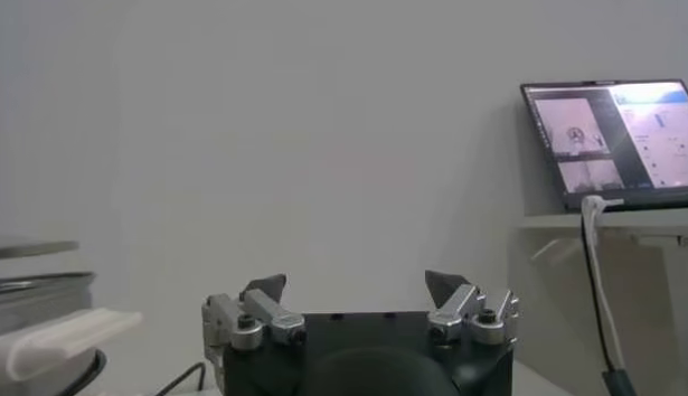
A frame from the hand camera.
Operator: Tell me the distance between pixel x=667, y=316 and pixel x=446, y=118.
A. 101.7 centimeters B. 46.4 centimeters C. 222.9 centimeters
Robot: B
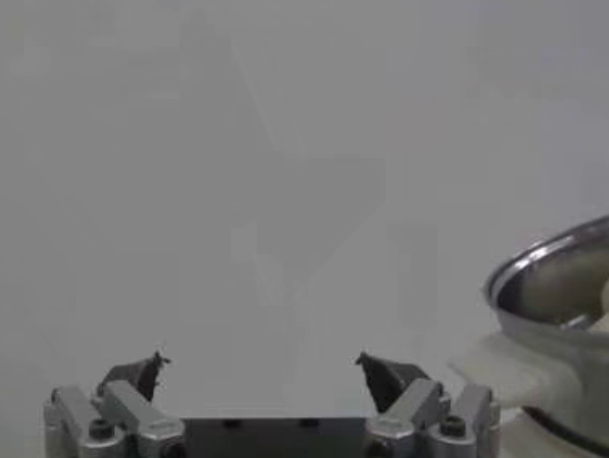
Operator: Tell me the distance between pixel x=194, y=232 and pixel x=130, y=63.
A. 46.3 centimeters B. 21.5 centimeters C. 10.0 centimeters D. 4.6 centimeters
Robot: B
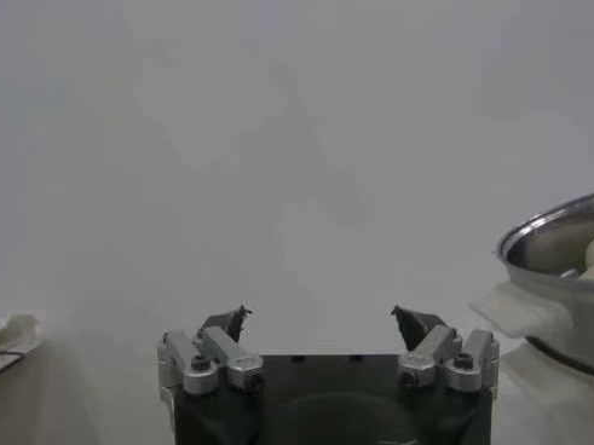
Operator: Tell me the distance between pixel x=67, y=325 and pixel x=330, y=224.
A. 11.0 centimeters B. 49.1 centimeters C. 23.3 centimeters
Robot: B
